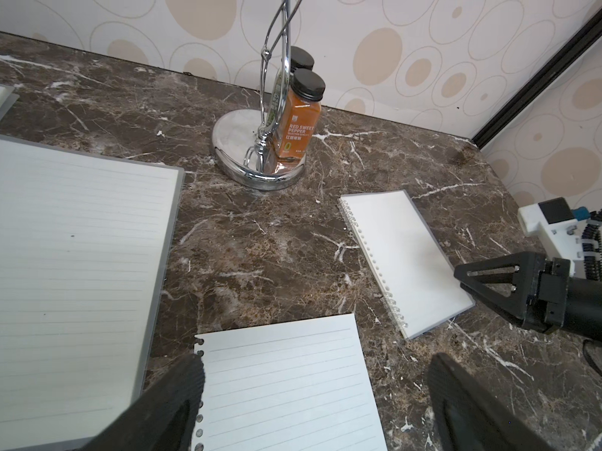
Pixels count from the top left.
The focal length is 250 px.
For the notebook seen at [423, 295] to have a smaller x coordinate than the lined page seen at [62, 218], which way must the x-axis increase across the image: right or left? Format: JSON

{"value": "left"}

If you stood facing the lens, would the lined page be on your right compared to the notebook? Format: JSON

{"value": "yes"}

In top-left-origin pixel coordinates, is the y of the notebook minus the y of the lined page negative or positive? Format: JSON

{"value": "positive"}

